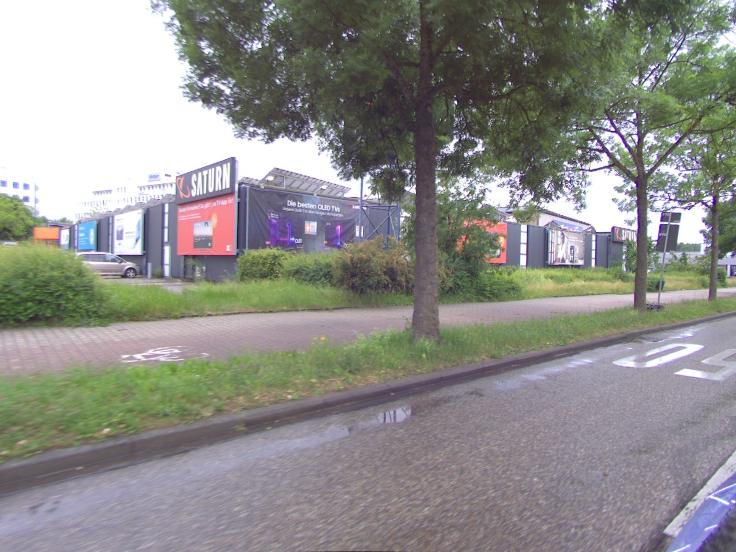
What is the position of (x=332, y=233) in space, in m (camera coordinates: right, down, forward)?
(-1.98, -2.27, 25.42)

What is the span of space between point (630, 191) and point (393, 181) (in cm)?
1446

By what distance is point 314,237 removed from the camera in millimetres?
24581

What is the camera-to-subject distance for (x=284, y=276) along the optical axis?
1730 cm

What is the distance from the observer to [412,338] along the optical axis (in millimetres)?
7539

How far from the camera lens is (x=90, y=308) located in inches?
364

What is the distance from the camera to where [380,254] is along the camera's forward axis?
15.6m

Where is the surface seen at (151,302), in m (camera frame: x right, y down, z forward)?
(-4.94, 0.58, 10.27)

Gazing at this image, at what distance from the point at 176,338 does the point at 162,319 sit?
8.06ft

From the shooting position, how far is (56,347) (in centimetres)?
685

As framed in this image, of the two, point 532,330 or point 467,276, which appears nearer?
point 532,330

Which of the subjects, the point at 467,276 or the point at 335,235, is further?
the point at 335,235

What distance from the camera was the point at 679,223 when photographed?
49.3 ft

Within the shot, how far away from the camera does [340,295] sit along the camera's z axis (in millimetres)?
14304

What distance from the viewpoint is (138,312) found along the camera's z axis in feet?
33.0

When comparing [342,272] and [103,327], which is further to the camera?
[342,272]

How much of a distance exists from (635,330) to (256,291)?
32.8 feet

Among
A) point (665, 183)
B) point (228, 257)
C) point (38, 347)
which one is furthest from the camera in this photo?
point (228, 257)

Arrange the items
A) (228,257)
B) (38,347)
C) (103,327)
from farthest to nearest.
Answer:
(228,257)
(103,327)
(38,347)

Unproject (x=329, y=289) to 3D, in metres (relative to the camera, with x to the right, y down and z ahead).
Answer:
(-1.23, 0.40, 14.33)

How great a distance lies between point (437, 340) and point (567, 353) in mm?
3133

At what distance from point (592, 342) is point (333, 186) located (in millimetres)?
22343

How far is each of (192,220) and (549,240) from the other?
32.3 metres
